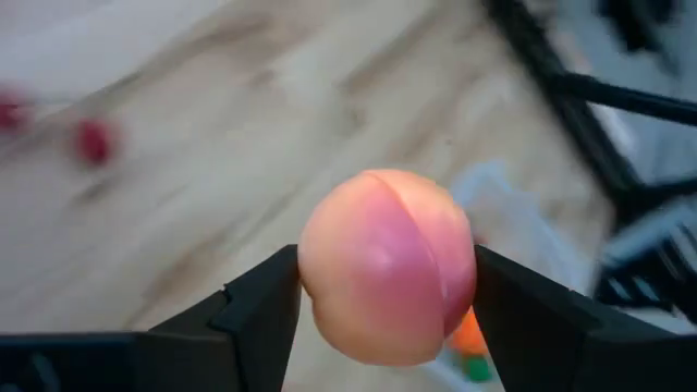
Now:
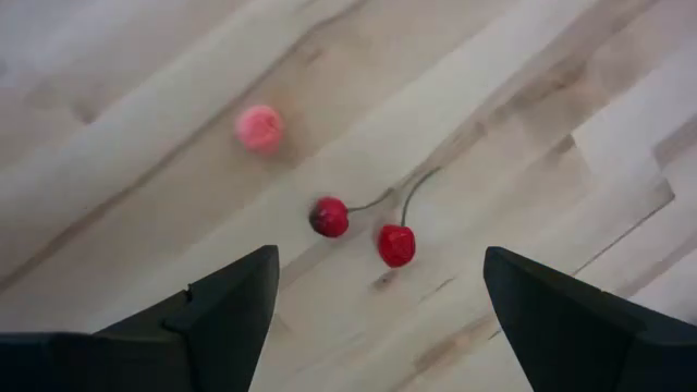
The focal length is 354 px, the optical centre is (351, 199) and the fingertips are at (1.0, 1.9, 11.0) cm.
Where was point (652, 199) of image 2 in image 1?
[350, 119]
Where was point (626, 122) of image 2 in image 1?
[312, 62]
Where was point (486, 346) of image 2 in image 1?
[229, 264]
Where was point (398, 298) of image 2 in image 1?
[116, 211]
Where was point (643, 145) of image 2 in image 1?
[329, 80]
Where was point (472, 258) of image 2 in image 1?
[198, 168]
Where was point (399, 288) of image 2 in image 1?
[115, 199]
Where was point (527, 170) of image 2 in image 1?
[236, 92]
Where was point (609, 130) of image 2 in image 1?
[300, 66]
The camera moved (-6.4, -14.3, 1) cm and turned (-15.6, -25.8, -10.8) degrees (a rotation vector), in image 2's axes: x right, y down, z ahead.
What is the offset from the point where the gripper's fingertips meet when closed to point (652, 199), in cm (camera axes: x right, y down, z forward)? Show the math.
Same point in image 1: (350, 119)
Lens distortion: small
With the camera's turn undone = (350, 119) rotated by (15.6, 25.8, 10.8) degrees = (562, 8)
Disparity in y = 8 − 199 = -191 px
Pixels from centre = 8 − 199 = -191 px
Depth = (focal length × move down − pixels from centre × move ahead) ÷ disparity = (354 × (-14.3) − (-191) × 1) ÷ (-191) = (-5062.2 − (-191)) ÷ (-191) = -4871.2 ÷ (-191) = 25.5 cm
Right of the camera ≈ 22.0 cm
Down from the camera ≈ 0.0 cm
Offset = (right, down, depth) − fingertips = (22.0, 0.0, 25.5) − (1.0, 1.9, 11.0) = (21.0, -1.9, 14.5) cm
If I closed now, would that point be between the fingertips? no
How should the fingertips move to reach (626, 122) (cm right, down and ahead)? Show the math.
Same point in image 1: (312, 62)
Lens distortion: small
With the camera's turn undone = (312, 62) rotated by (15.6, 25.8, 10.8) degrees = (530, -73)
Disparity in y = -73 − 122 = -195 px
Pixels from centre = -73 − 199 = -272 px
Depth = (focal length × move down − pixels from centre × move ahead) ÷ disparity = (354 × (-14.3) − (-272) × 1) ÷ (-195) = (-5062.2 − (-272)) ÷ (-195) = -4790.2 ÷ (-195) = 24.6 cm
Right of the camera ≈ 19.4 cm
Down from the camera ≈ -5.4 cm
Offset = (right, down, depth) − fingertips = (19.4, -5.4, 24.6) − (1.0, 1.9, 11.0) = (18.4, -7.3, 13.6) cm
If I closed now, would that point be between the fingertips? no
